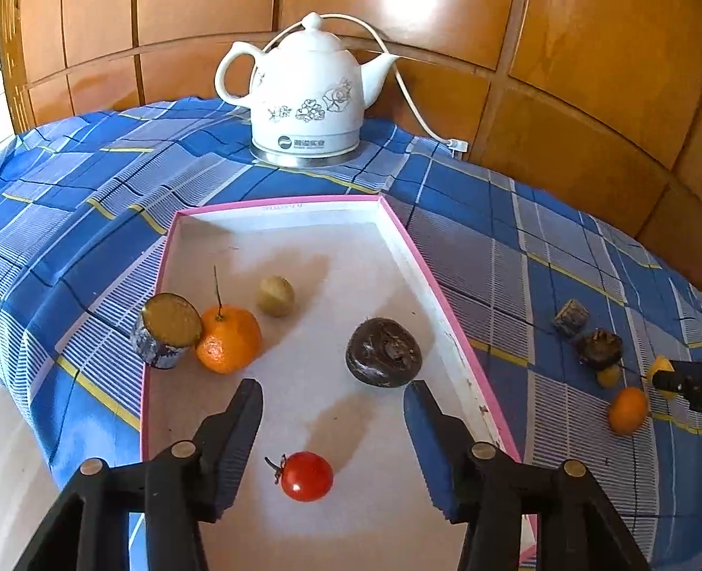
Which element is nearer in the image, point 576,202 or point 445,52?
point 445,52

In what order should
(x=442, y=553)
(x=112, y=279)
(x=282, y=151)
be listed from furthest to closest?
(x=282, y=151) > (x=112, y=279) > (x=442, y=553)

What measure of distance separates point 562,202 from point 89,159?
2.644 ft

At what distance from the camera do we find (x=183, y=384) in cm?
17.4

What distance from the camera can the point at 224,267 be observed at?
0.807 feet

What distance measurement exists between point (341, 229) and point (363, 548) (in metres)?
0.251

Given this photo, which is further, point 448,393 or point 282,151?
point 282,151

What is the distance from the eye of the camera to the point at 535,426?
18.8 cm

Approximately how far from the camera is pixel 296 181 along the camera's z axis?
14.02 inches

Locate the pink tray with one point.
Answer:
(446, 297)

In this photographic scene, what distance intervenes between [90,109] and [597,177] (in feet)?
4.116

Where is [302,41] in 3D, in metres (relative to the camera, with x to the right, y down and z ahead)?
(-0.052, -0.294, 0.308)

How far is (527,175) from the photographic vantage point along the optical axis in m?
0.492

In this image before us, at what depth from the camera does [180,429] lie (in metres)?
0.155

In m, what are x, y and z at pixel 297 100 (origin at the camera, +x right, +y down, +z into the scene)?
(-0.058, -0.213, 0.327)

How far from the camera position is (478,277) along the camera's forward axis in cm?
28.7

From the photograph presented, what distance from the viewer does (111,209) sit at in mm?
288

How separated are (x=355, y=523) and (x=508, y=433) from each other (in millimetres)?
95
